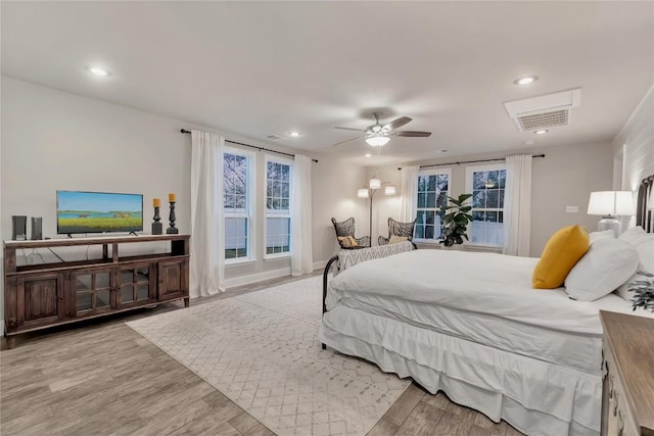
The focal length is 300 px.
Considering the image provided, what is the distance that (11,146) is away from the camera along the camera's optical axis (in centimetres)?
293

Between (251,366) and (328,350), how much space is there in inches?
26.4

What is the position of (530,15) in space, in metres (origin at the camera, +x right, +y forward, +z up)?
(1.29, 1.87, 1.28)

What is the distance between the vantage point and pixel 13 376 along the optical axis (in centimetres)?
221

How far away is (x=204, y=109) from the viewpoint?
3.73m

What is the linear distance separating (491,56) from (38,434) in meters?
3.91

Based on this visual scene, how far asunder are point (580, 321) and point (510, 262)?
145cm

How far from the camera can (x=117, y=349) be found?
2645 mm

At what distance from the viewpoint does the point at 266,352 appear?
8.56ft

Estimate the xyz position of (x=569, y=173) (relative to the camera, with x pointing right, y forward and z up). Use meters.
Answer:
(4.28, 5.24, 0.79)

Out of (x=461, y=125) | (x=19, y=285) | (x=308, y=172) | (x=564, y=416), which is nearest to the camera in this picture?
(x=564, y=416)

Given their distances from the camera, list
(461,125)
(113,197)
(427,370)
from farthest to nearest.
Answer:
(461,125)
(113,197)
(427,370)

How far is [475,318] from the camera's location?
1908 millimetres

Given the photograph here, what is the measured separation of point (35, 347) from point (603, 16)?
5045 mm

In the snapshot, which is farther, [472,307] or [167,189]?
[167,189]

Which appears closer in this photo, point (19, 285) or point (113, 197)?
point (19, 285)

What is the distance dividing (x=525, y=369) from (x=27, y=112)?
188 inches

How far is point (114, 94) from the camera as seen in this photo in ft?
10.7

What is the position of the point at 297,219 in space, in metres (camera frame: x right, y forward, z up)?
(-0.57, 5.85, -0.02)

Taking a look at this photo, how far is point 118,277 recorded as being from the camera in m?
3.25

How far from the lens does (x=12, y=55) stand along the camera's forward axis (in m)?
2.47

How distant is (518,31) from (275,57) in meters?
1.78

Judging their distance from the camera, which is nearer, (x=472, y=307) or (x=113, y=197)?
(x=472, y=307)
